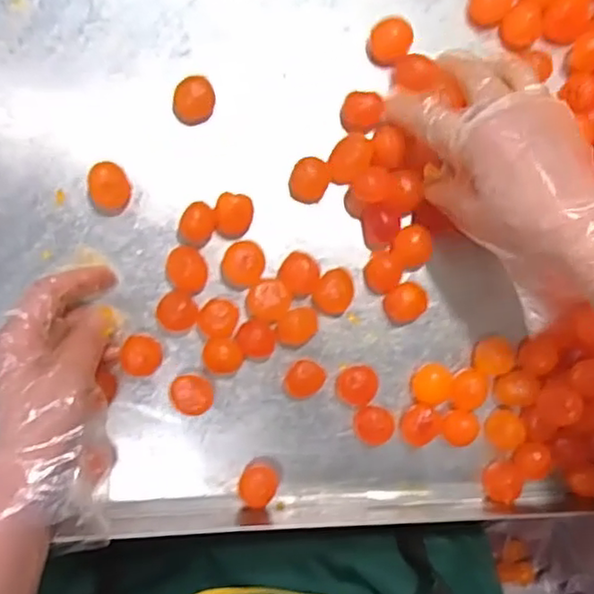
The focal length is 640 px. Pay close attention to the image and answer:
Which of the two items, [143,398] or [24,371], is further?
[143,398]

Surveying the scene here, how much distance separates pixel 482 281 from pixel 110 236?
290mm

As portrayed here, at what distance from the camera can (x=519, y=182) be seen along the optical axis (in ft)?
1.292

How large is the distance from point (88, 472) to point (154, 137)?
0.781ft

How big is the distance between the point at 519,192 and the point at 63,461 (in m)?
0.314

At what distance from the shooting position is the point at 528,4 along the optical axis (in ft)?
1.641

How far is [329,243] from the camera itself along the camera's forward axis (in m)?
0.487

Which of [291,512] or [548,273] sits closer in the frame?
[548,273]

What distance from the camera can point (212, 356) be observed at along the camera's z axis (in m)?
0.452

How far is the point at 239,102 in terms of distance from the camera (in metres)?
0.481

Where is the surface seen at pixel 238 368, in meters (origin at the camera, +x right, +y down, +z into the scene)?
(-0.043, 0.056, 0.471)

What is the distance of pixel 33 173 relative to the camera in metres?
0.462

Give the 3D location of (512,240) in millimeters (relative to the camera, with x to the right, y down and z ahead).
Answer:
(134, -32, 405)

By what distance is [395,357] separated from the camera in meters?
0.488

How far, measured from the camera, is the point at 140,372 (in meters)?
0.446

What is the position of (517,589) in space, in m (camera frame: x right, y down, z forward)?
(0.299, 0.399, 0.819)

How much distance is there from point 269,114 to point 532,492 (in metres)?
0.357

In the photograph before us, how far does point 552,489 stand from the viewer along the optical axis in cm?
50.0

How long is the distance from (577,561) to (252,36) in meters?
0.695

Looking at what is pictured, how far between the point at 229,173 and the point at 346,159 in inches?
3.35

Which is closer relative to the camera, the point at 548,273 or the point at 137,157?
the point at 548,273
